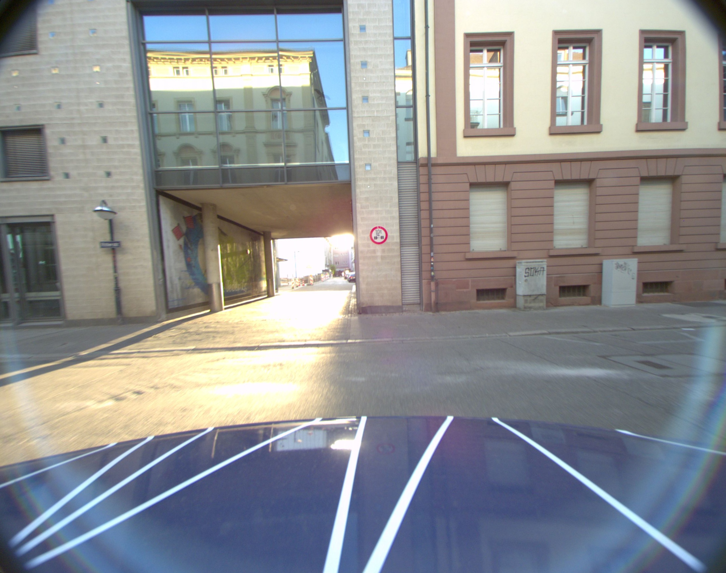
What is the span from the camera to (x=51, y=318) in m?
8.01

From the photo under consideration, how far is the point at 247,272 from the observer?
48.1 feet

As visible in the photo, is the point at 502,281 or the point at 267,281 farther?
the point at 267,281

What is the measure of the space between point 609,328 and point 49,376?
1211 centimetres

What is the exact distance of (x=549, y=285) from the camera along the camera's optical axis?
8068mm

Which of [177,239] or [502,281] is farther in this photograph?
[177,239]

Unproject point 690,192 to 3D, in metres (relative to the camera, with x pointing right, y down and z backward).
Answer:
(10.23, -3.04, -8.01)

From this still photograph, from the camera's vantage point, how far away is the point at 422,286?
800cm

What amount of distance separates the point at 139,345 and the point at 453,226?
9157mm

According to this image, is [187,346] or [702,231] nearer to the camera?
[187,346]

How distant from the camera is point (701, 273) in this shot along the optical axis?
26.8 ft

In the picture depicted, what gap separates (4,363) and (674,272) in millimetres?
17989

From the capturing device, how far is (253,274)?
50.8ft

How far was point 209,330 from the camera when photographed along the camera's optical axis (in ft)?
24.6

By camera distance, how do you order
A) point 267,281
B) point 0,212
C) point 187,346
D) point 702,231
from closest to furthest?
point 187,346 < point 0,212 < point 702,231 < point 267,281

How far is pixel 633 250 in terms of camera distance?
811 cm

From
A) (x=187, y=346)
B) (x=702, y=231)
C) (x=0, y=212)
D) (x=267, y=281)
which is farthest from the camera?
(x=267, y=281)

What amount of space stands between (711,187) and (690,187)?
0.69 metres

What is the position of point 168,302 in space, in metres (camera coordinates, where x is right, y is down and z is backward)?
(-6.46, 0.45, -8.40)

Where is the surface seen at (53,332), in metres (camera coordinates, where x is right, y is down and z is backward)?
(-9.52, 1.31, -7.82)

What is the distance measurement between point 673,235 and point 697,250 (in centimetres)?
84

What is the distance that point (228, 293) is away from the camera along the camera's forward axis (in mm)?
12277

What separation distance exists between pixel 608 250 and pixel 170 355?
495 inches
